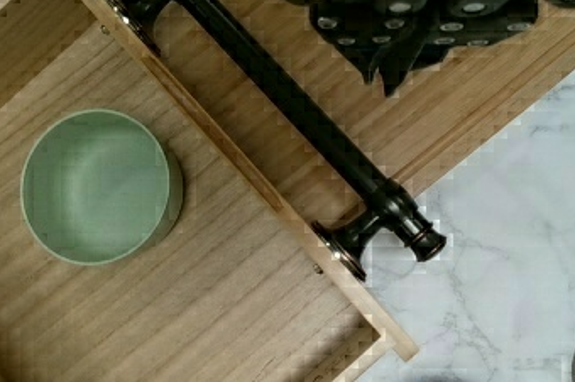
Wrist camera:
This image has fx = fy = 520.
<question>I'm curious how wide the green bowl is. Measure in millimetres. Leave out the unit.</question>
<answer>114</answer>
